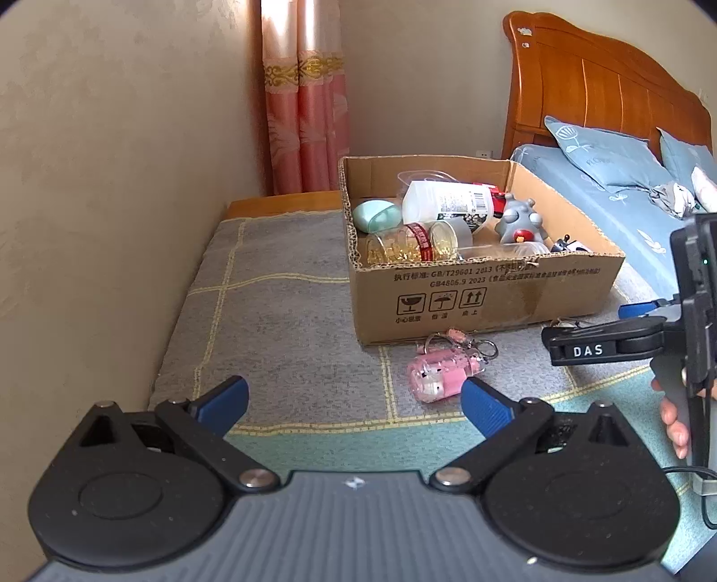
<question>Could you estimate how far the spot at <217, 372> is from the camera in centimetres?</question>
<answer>24.4 centimetres.</answer>
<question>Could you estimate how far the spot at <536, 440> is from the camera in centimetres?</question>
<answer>7.5 centimetres.</answer>
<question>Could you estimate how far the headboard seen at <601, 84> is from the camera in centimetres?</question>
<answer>95.9 centimetres.</answer>
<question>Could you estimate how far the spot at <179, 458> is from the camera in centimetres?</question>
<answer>6.0 centimetres.</answer>
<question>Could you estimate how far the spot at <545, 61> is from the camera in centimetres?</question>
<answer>93.7 centimetres.</answer>
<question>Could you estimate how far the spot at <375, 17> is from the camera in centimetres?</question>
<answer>95.3 centimetres.</answer>
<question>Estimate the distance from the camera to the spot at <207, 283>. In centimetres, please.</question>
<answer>Somewhere near 32.7 centimetres.</answer>
